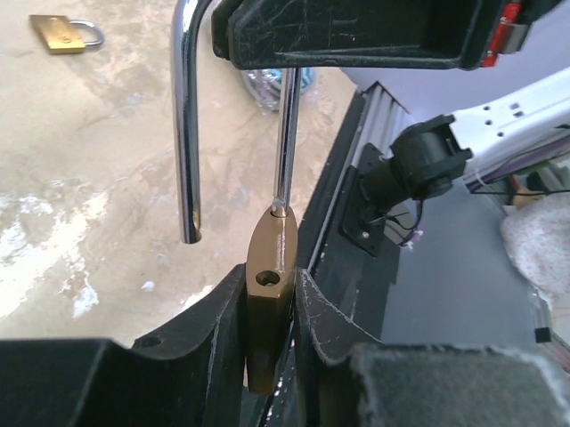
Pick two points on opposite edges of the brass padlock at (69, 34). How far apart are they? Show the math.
Physical span ≈ 5.8 cm
Edges: (38, 34), (102, 34)
Apparent span = 102 − 38 = 64 px
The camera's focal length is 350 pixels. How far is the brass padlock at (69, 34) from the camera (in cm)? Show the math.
Distance = focal length × physical span / apparent span = 350 × 5.8 / 64 = 31.7 cm
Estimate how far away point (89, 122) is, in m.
0.315
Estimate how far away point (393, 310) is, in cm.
45.1
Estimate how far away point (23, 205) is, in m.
0.259
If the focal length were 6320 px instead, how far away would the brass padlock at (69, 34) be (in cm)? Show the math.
Distance = focal length × physical span / apparent span = 6320 × 5.8 / 64 = 572.8 cm
